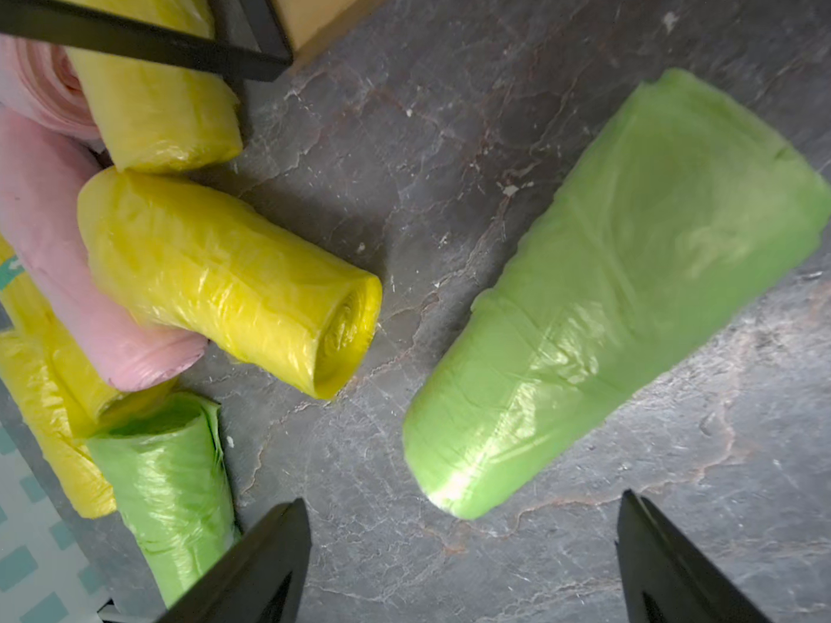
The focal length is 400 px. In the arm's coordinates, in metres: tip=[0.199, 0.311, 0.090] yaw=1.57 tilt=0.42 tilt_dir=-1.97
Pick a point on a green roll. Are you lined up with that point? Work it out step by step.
Green roll: at (691, 208)
Going straight down, the gripper lands at: (502, 446)
Error right in the picture ~ 0.043 m
Error up in the picture ~ 0.070 m
Picture right, in the arm's axes = (cos(yaw), sin(yaw)) = (cos(1.57), sin(1.57)) = (0.001, 1.000)
Picture up, in the arm's axes = (-sin(yaw), cos(yaw)) = (-1.000, 0.001)
Move = error right * picture right + error up * picture up = 0.043 * (0.001, 1.000) + 0.070 * (-1.000, 0.001) = (-0.070, 0.043) m
Target = tip + move = (0.199, 0.311) + (-0.070, 0.043) = (0.129, 0.354) m
Length of the move = sqrt((-0.070)**2 + 0.043**2) = 0.082 m
Lined up (within 0.02 m)? 0.082 >= 0.02, so no
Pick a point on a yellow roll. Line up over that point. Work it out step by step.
Yellow roll: at (189, 257)
Going straight down, the gripper lands at: (502, 446)
Error right in the picture ~ -0.132 m
Error up in the picture ~ 0.047 m
Picture right, in the arm's axes = (cos(yaw), sin(yaw)) = (cos(1.57), sin(1.57)) = (0.001, 1.000)
Picture up, in the arm's axes = (-sin(yaw), cos(yaw)) = (-1.000, 0.001)
Move = error right * picture right + error up * picture up = -0.132 * (0.001, 1.000) + 0.047 * (-1.000, 0.001) = (-0.047, -0.132) m
Target = tip + move = (0.199, 0.311) + (-0.047, -0.132) = (0.152, 0.179) m
Length of the move = sqrt((-0.047)**2 + (-0.132)**2) = 0.140 m
Lined up before moving (within 0.02 m)? 0.140 >= 0.02, so no
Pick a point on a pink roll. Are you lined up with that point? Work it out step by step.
Pink roll: at (29, 169)
Going straight down, the gripper lands at: (502, 446)
Error right in the picture ~ -0.245 m
Error up in the picture ~ 0.079 m
Picture right, in the arm's axes = (cos(yaw), sin(yaw)) = (cos(1.57), sin(1.57)) = (0.001, 1.000)
Picture up, in the arm's axes = (-sin(yaw), cos(yaw)) = (-1.000, 0.001)
Move = error right * picture right + error up * picture up = -0.245 * (0.001, 1.000) + 0.079 * (-1.000, 0.001) = (-0.079, -0.245) m
Target = tip + move = (0.199, 0.311) + (-0.079, -0.245) = (0.120, 0.066) m
Length of the move = sqrt((-0.079)**2 + (-0.245)**2) = 0.257 m
Lined up (within 0.02 m)? 0.257 >= 0.02, so no
